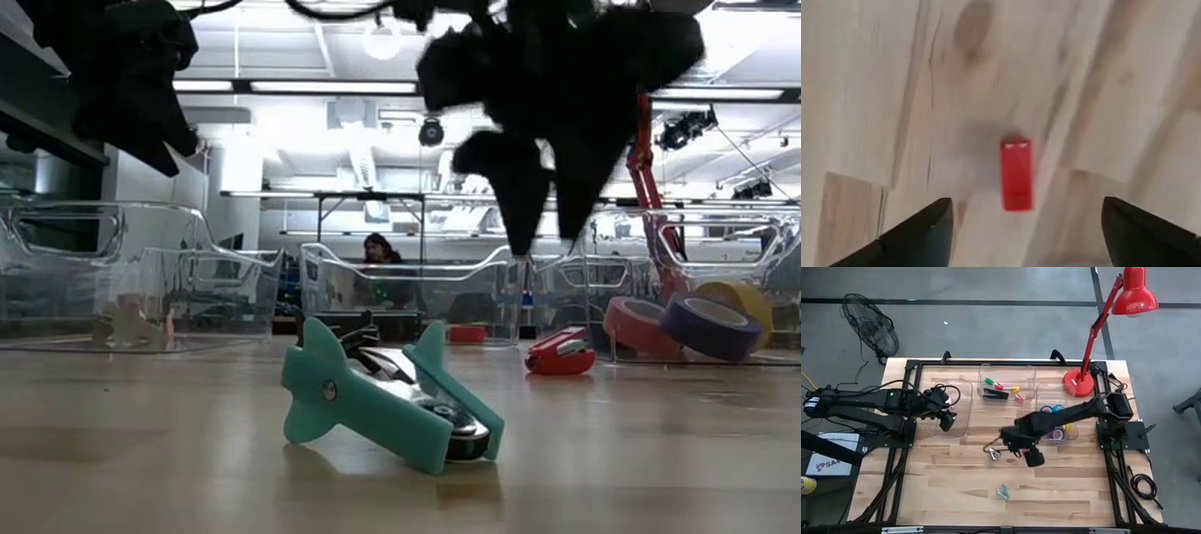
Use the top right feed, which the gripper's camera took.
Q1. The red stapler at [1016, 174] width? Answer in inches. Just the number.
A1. 0.7

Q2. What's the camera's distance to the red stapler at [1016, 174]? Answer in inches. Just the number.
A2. 6.5

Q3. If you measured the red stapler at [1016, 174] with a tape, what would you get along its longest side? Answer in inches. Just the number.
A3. 1.7

